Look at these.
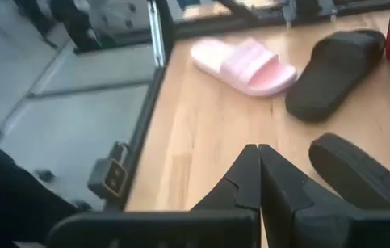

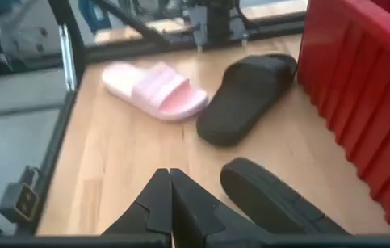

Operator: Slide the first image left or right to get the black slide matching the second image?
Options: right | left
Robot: left
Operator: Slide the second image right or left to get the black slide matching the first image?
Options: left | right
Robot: right
